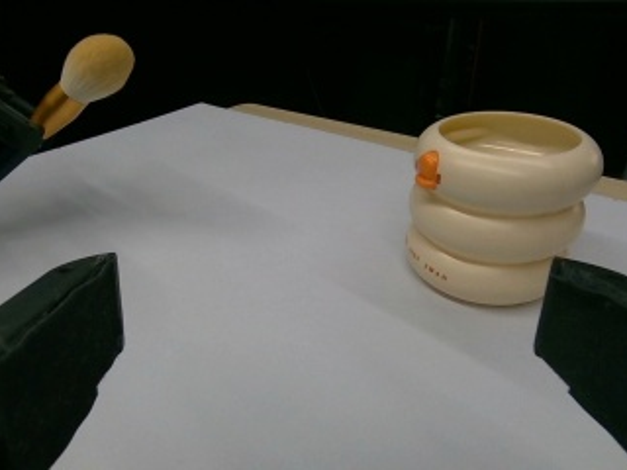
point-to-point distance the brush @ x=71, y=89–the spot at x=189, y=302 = 17 cm
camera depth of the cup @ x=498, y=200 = 23 cm
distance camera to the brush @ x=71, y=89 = 29 cm
